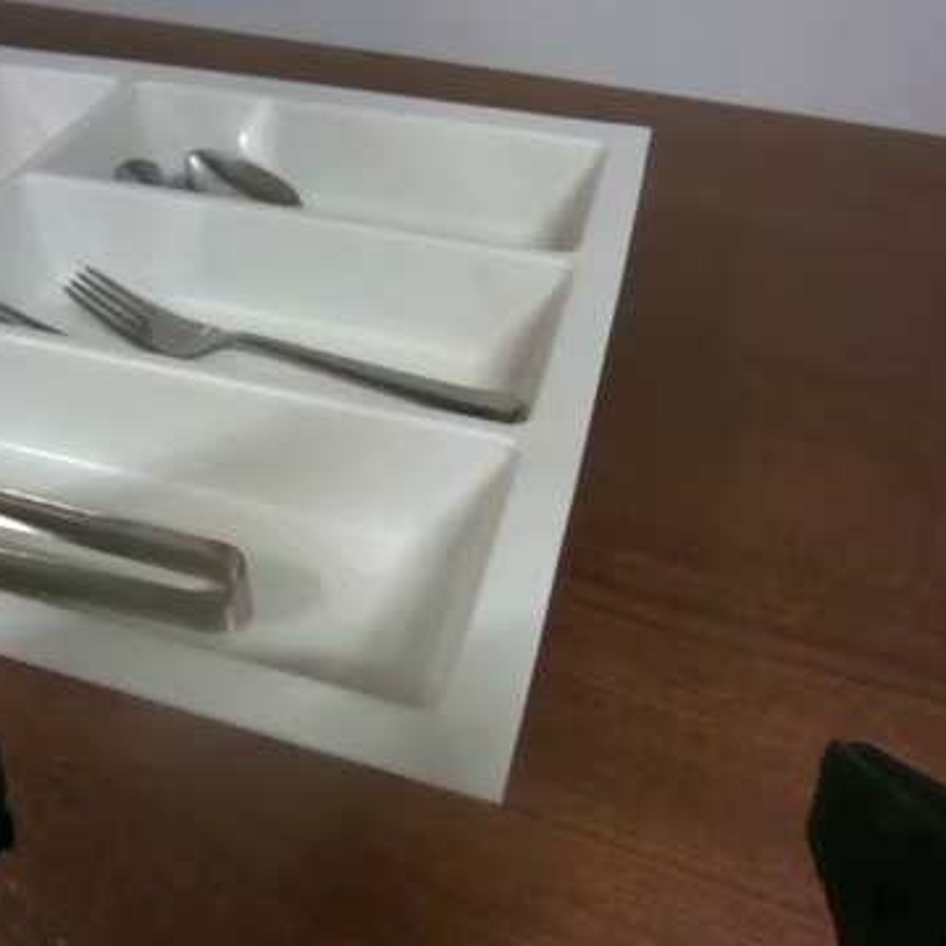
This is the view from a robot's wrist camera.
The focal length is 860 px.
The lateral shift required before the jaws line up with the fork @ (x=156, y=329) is 10 cm left.
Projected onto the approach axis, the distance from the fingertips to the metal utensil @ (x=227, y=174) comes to 36 cm.
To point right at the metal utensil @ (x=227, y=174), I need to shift 8 cm left and 3 cm up.
